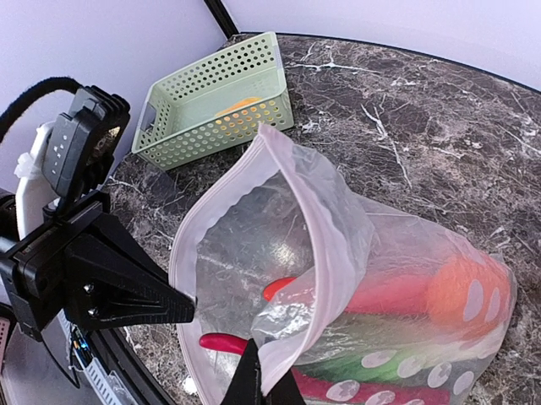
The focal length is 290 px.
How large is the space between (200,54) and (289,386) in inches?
32.77

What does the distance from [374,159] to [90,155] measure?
14.02 inches

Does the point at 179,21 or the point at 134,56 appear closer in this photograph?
the point at 134,56

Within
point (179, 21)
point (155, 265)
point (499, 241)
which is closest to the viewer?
point (155, 265)

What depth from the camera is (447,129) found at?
0.355m

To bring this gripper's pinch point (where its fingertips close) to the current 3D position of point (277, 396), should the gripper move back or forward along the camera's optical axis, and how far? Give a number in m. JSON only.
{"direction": "back", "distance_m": 0.034}

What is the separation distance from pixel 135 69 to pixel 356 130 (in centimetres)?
54.0

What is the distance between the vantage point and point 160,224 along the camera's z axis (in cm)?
48.4

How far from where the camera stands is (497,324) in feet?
0.622

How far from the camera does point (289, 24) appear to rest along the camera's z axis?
1.998 ft

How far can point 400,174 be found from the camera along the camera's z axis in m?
0.357

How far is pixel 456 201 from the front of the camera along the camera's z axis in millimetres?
309

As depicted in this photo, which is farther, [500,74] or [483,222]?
[500,74]

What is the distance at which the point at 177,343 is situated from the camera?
367 mm

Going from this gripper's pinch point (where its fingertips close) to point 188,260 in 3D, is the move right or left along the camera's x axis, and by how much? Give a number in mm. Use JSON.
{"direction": "left", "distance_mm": 42}

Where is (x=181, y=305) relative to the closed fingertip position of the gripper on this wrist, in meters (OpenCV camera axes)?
(-0.046, 0.006, 0.058)

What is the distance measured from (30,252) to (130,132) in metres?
0.632

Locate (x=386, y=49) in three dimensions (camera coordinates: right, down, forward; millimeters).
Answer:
(240, -298, 471)

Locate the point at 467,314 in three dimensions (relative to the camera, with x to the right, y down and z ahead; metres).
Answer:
(0.178, 0.097, 0.197)

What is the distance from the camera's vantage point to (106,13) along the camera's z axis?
0.495 meters

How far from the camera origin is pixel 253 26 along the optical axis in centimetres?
68.4

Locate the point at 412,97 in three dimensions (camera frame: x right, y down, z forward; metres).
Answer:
(0.240, -0.170, 0.402)

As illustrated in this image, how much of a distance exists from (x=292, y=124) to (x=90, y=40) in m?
0.494

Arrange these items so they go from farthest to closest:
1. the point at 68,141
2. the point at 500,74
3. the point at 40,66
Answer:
the point at 40,66, the point at 500,74, the point at 68,141

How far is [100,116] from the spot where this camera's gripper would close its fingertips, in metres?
0.115

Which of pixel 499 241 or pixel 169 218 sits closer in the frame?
pixel 499 241

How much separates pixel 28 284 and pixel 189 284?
92mm
